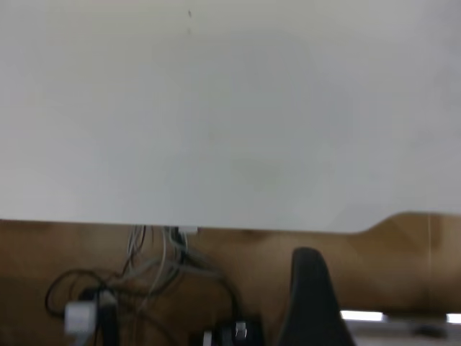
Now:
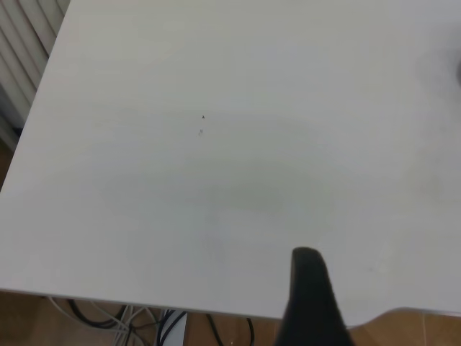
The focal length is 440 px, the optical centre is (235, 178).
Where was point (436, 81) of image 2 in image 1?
out of view
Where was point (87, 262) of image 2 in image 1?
[90, 188]
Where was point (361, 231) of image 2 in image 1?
[364, 135]
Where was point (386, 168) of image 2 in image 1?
[394, 60]
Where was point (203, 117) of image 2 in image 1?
[188, 14]
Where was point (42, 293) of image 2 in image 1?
[51, 221]
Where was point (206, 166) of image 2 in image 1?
[197, 74]
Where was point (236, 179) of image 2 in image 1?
[231, 88]
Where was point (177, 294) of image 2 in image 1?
[182, 213]
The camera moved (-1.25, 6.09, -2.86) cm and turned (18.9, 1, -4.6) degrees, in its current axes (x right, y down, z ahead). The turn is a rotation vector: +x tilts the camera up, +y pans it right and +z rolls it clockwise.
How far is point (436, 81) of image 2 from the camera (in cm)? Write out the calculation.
In image 1: out of view, so can't triangulate
Depth ≈ 58.2 cm
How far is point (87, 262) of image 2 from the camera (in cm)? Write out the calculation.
In image 1: (90, 188)
Lens distortion: small
Without the rotation = (90, 188) rotated by (-18.9, -1, 4.6) degrees = (66, 327)
Parallax in y = 327 - 262 = 65 px
Pixels from centre = 327 - 178 = 149 px
Depth = (focal length * move down - pixels from centre * move ahead) / parallax = (440 * 6.09 - 149 * (-2.86)) / 65 = (2679.6 - (-426.14)) / 65 = 3105.74 / 65 = 47.8 cm
